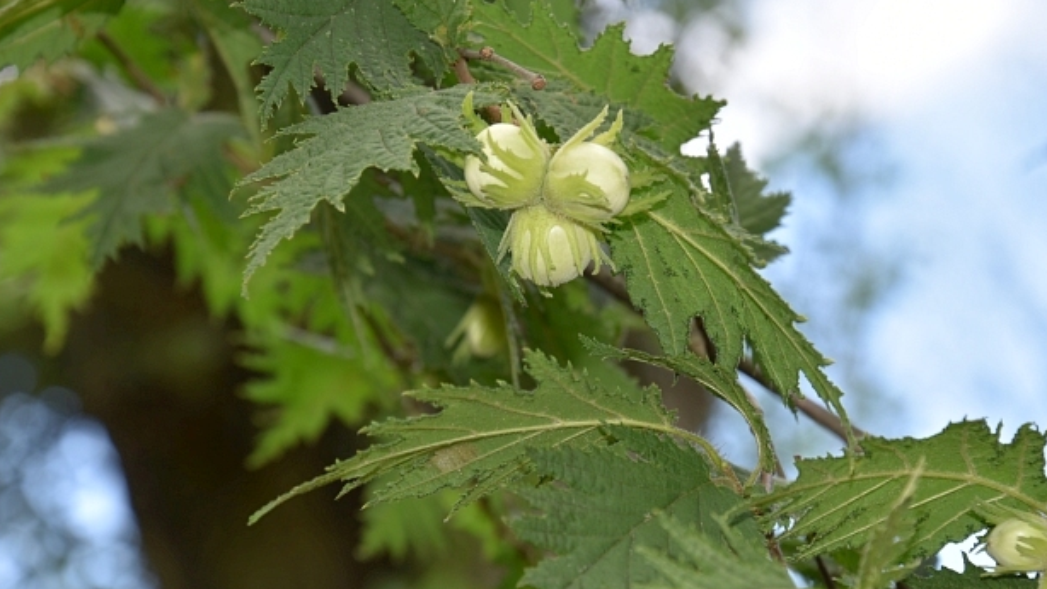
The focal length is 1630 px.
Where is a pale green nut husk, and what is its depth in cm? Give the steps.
Location: (589, 176)
Endpoints: (577, 219), (604, 110)
Apparent size = sqrt((604 - 577)^2 + (219 - 110)^2) = 112 px
Physical size ≈ 2.1 cm
Distance from the camera = focal length * physical size / apparent size = 1630 * 2.1 / 112 = 30.6 cm
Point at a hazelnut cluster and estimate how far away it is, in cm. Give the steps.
Location: (549, 195)
Endpoints: (514, 110), (582, 274)
Apparent size = sqrt((582 - 514)^2 + (274 - 110)^2) = 178 px
Physical size ≈ 3.4 cm
Distance from the camera = focal length * physical size / apparent size = 1630 * 3.4 / 178 = 31.1 cm
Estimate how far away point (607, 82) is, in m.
0.359
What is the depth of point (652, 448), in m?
0.327
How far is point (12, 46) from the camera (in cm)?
41.3
